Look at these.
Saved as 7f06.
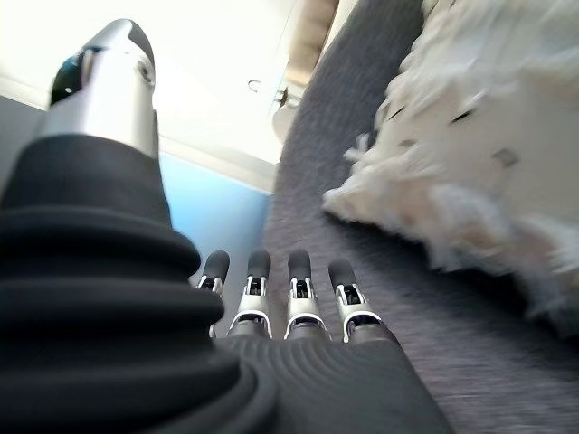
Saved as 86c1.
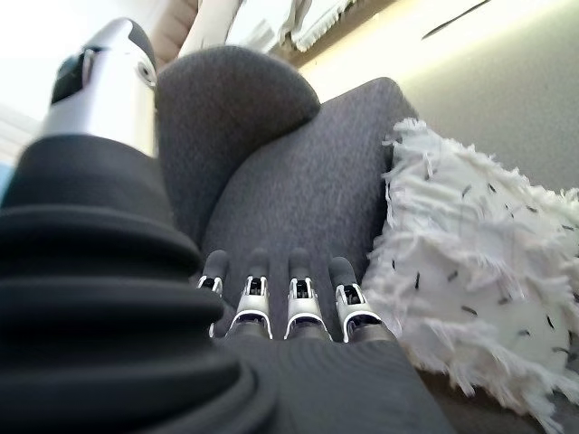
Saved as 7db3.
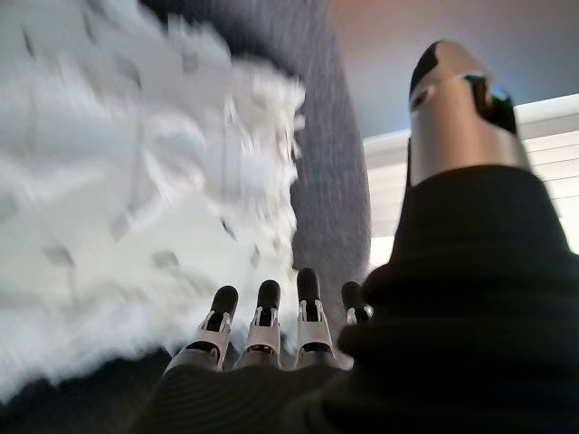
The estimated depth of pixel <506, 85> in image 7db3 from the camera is 75.4 cm.
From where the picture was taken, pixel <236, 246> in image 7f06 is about 80.0 cm away.
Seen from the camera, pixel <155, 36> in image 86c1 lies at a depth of 234.4 cm.
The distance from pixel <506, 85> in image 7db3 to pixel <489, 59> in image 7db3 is 8.7 cm.
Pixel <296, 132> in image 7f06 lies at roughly 49.1 cm from the camera.
